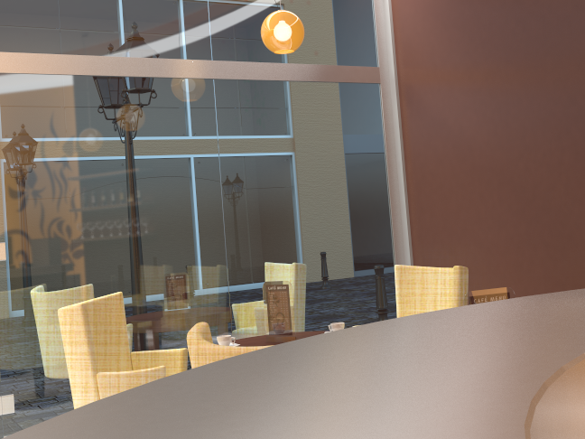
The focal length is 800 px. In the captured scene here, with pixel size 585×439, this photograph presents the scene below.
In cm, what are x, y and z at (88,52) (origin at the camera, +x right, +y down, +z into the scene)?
(-146, -119, 576)

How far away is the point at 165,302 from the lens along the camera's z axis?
5938 mm

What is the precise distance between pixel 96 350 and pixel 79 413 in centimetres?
367

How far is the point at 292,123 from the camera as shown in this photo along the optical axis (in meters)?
6.48

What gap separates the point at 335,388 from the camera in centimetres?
91

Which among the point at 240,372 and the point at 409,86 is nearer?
the point at 240,372

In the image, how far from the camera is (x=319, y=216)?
258 inches

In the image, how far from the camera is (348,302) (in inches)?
261

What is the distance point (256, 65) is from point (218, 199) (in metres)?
1.12

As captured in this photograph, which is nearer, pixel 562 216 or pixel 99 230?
pixel 562 216

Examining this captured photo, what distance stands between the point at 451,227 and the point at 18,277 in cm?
323

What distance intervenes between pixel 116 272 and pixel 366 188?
222cm

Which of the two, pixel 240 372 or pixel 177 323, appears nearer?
pixel 240 372

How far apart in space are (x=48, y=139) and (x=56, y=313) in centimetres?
119

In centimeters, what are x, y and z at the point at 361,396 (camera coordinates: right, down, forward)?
(7, 19, 86)

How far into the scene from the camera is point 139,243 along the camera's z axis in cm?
587

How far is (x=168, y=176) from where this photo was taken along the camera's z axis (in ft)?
19.6

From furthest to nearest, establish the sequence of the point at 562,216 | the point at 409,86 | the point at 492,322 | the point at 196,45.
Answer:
1. the point at 409,86
2. the point at 196,45
3. the point at 562,216
4. the point at 492,322

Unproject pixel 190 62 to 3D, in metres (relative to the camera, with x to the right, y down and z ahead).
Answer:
(-0.77, -1.19, 6.10)

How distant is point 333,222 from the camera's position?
6612mm

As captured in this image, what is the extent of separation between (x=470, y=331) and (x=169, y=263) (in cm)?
485

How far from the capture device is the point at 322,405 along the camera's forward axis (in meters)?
0.84

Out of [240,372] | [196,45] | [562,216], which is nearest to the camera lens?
[240,372]
